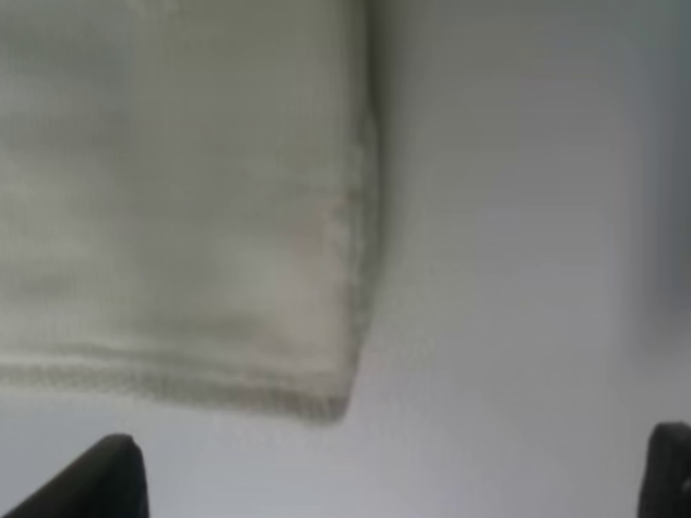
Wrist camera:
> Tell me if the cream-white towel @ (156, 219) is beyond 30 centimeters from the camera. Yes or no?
No.
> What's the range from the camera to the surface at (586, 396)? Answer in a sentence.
Measured from the camera, the surface at (586, 396) is 13.6 centimeters away.
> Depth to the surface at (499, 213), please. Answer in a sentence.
From where the picture was taken, the surface at (499, 213) is about 12.7 centimeters away.
